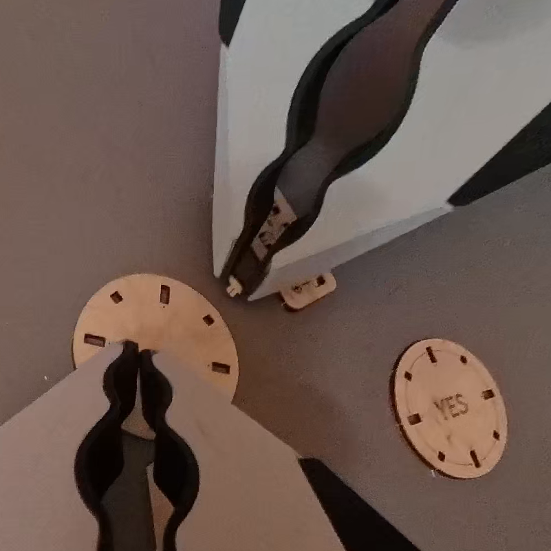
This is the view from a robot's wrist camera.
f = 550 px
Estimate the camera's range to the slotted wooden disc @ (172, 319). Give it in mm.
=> 172
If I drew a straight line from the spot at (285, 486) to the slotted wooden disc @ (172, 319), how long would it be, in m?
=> 0.09
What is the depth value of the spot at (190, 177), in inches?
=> 8
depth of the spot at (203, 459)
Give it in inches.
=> 4
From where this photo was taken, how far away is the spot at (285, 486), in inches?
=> 3
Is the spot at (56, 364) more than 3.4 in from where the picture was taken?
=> Yes
